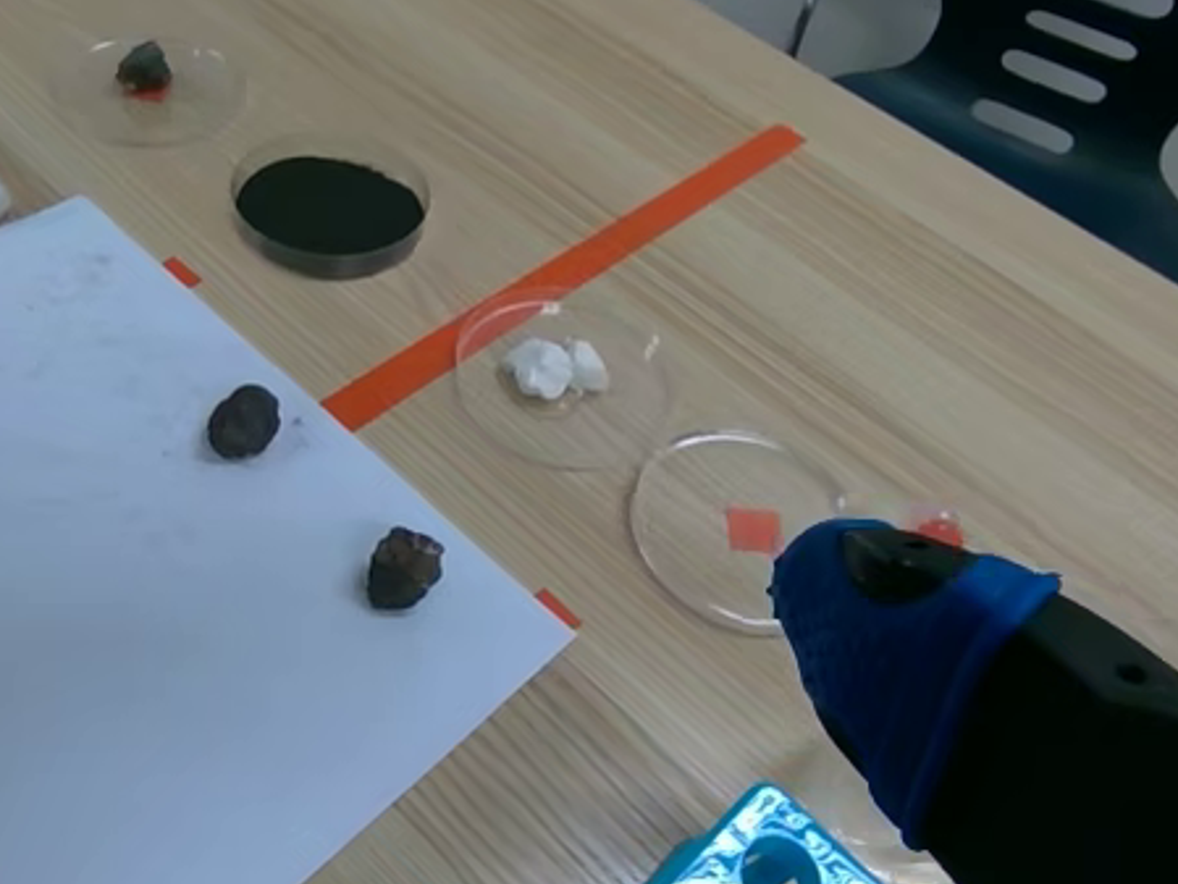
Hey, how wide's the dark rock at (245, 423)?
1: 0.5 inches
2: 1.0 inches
2
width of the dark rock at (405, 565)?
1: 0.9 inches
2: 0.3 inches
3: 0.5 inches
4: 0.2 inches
1
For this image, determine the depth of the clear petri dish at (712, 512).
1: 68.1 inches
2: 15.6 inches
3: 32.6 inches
2
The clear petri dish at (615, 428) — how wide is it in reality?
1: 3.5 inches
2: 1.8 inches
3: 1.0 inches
1
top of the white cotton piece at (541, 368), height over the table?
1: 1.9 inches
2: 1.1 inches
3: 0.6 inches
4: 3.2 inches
3
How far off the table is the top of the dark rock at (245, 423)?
0.7 inches
